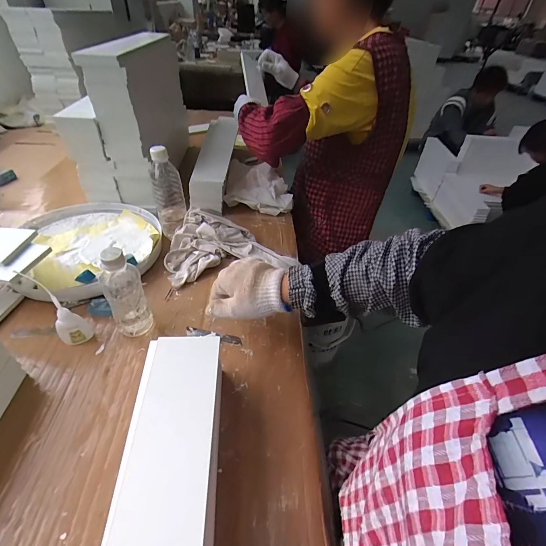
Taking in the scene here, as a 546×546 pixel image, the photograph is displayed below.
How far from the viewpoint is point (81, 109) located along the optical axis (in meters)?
0.641

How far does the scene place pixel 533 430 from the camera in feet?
0.532

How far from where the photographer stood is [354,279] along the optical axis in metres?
0.416

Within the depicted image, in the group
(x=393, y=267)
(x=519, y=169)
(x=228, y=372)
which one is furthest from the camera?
(x=519, y=169)

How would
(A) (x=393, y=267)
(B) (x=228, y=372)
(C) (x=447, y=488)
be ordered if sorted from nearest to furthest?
(C) (x=447, y=488)
(A) (x=393, y=267)
(B) (x=228, y=372)

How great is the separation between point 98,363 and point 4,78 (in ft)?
5.281

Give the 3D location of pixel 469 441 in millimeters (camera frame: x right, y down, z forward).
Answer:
(108, 93, 170)

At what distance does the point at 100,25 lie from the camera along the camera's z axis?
1362 mm

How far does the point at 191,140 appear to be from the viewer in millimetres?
1300

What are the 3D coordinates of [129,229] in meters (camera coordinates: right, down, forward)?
(-0.332, -0.100, 0.710)

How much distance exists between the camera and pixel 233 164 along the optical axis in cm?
105.1

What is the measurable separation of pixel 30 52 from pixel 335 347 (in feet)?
5.356

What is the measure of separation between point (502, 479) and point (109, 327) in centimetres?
54.4

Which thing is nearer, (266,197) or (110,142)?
(110,142)

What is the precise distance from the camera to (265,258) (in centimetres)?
68.1

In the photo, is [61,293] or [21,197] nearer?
[61,293]

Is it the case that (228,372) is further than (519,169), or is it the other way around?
(519,169)

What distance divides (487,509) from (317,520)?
286 mm

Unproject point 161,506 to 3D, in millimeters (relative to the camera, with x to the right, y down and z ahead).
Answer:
(-108, 226, 298)

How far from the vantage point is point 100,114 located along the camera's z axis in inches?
25.29

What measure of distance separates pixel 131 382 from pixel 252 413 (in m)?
0.186

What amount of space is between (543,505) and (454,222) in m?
2.604

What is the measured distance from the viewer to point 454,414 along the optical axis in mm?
185
